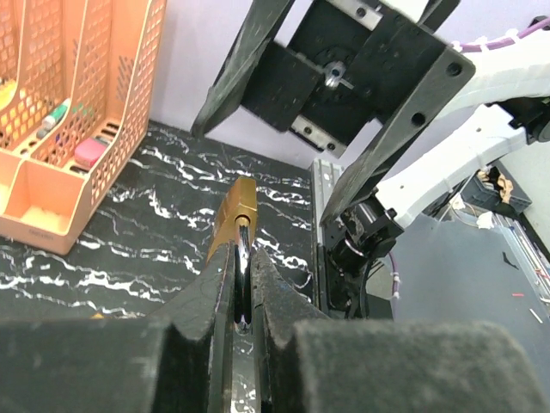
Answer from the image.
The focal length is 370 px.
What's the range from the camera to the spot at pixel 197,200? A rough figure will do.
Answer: Approx. 64 cm
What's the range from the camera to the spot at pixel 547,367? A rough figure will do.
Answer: Approx. 67 cm
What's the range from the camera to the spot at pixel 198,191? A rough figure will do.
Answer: Approx. 66 cm
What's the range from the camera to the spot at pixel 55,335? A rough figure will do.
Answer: Approx. 3 cm
